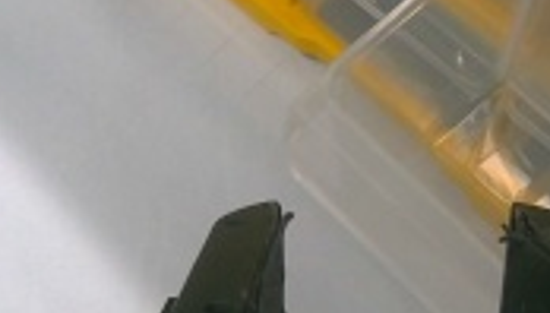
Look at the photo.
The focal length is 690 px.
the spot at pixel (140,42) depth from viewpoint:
14.9in.
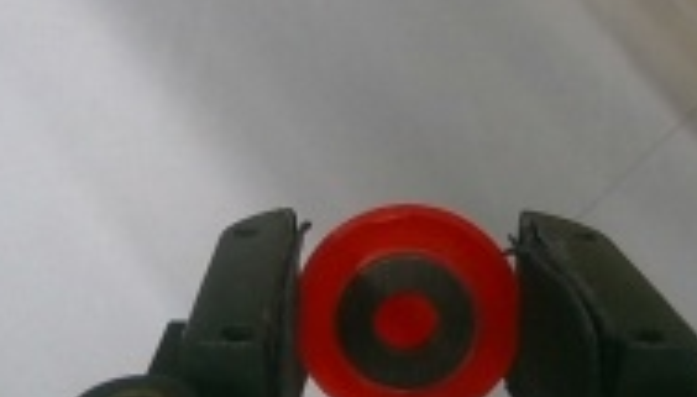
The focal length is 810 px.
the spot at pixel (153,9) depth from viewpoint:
10.2in.
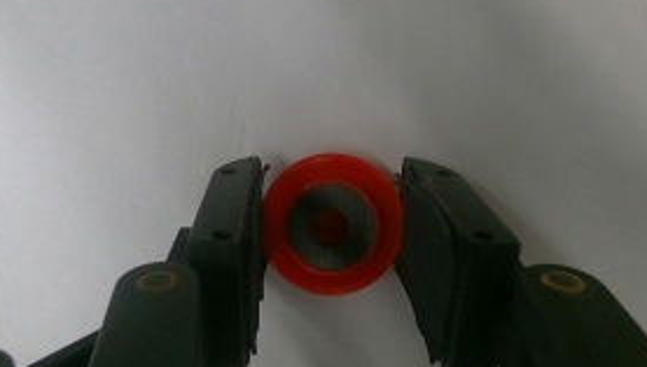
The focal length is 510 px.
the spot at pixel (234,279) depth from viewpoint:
2.9in.
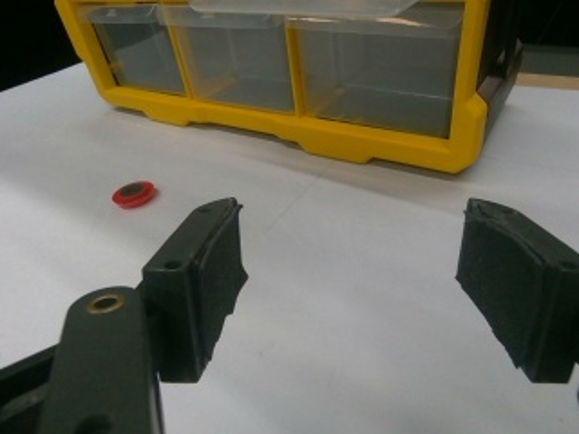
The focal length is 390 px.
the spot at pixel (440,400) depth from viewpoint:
5.8in.
